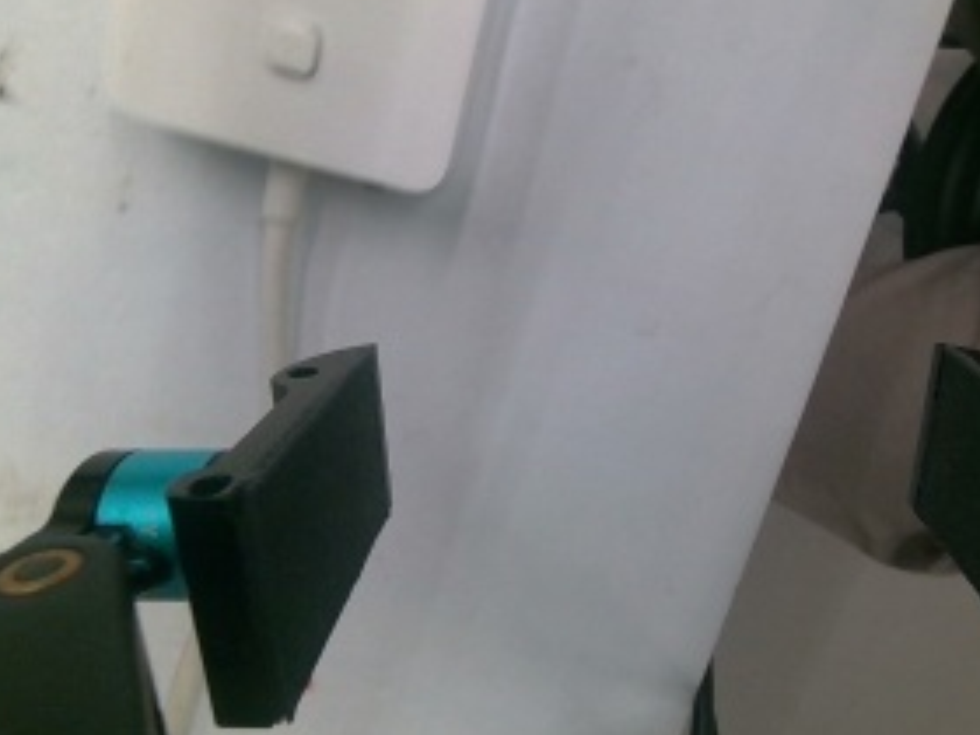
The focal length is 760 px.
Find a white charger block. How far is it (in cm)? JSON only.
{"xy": [299, 61], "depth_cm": 18.6}
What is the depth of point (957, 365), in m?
0.103
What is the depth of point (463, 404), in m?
0.247
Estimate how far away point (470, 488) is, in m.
0.255
